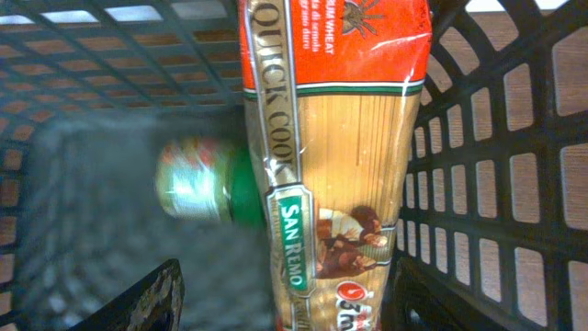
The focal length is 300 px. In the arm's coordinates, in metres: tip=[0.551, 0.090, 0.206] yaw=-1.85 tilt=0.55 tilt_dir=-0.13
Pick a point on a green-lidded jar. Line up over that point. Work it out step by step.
Green-lidded jar: at (205, 178)
Spot straight below the gripper: (310, 225)
Offset right in the picture ≈ -0.078 m
Offset up in the picture ≈ 0.040 m
Picture right, in the arm's axes = (cos(yaw), sin(yaw)) = (cos(-1.85), sin(-1.85)) = (-0.276, -0.961)
Picture up, in the arm's axes = (-sin(yaw), cos(yaw)) = (0.961, -0.276)
Move = offset right × picture right + offset up × picture up = -0.078 × (-0.276, -0.961) + 0.040 × (0.961, -0.276) = (0.060, 0.064) m
Target = tip + move = (0.551, 0.090) + (0.060, 0.064) = (0.611, 0.154) m
Length of the move = √(0.060² + 0.064²) = 0.088 m
Lined up before the move (within 0.02 m)? 0.088 ≥ 0.02, so no
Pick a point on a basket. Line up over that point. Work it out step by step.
Basket: at (121, 82)
Spot straight below the gripper: (310, 225)
Offset right in the picture ≈ -0.140 m
Offset up in the picture ≈ 0.112 m
Picture right, in the arm's axes = (cos(yaw), sin(yaw)) = (cos(-1.85), sin(-1.85)) = (-0.276, -0.961)
Picture up, in the arm's axes = (-sin(yaw), cos(yaw)) = (0.961, -0.276)
Move = offset right × picture right + offset up × picture up = -0.140 × (-0.276, -0.961) + 0.112 × (0.961, -0.276) = (0.146, 0.104) m
Target = tip + move = (0.551, 0.090) + (0.146, 0.104) = (0.697, 0.194) m
Length of the move = √(0.146² + 0.104²) = 0.179 m
Lined up before the move (within 0.02 m)? 0.179 ≥ 0.02, so no
